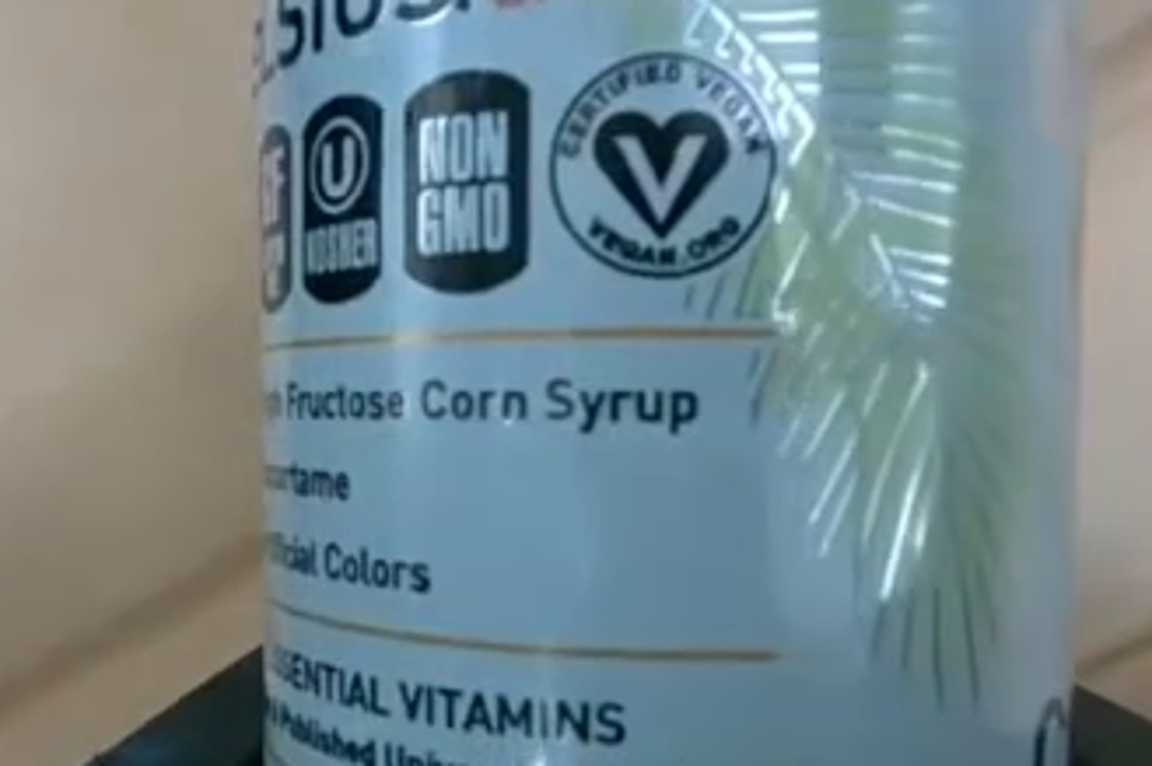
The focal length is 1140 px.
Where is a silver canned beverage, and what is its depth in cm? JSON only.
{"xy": [674, 71], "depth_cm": 6.0}
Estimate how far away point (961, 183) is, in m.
0.062
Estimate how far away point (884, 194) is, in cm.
6.1
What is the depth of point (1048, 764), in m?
0.069
